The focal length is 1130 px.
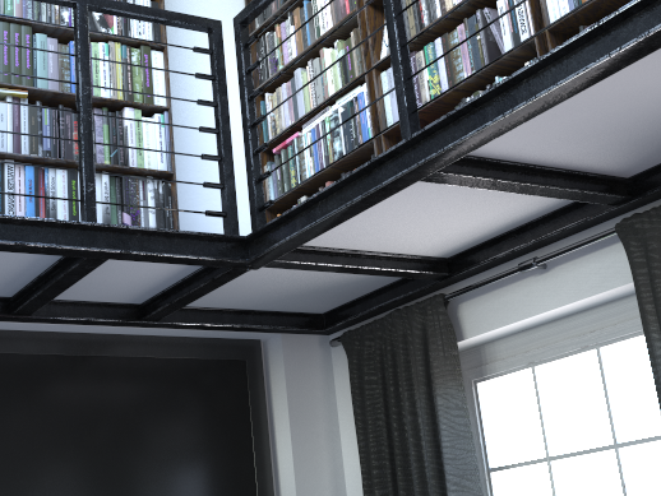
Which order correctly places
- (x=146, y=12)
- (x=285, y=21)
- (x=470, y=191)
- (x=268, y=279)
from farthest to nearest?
(x=285, y=21) → (x=268, y=279) → (x=146, y=12) → (x=470, y=191)

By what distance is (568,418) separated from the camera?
4.06m

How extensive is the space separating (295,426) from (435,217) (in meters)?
1.44

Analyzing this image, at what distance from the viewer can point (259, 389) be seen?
16.2 ft

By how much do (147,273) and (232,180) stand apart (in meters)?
0.51

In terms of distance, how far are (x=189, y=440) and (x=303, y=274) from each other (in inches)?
35.8

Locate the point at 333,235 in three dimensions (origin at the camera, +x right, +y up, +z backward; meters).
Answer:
(0.01, 0.04, -3.88)

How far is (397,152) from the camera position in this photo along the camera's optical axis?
3.18 metres

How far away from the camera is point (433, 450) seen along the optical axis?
424 centimetres

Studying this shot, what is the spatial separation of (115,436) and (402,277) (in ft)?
4.33

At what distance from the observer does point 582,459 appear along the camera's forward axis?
4.00m

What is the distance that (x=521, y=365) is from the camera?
4234 millimetres

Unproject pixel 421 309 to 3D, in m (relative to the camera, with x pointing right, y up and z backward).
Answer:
(0.35, -0.23, -4.39)

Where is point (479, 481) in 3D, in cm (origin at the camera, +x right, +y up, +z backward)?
(53, -83, -414)

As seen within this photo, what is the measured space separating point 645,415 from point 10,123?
8.14 feet

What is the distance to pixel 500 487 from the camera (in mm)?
4321

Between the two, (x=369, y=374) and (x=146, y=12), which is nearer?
(x=146, y=12)

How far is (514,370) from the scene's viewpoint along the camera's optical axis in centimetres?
428

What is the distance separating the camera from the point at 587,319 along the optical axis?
3998 millimetres

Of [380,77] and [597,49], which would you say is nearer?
[597,49]

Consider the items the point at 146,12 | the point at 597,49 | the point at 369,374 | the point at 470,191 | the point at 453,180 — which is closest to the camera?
the point at 597,49

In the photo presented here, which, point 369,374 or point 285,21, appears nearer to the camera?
point 369,374

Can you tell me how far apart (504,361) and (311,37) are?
5.31 ft
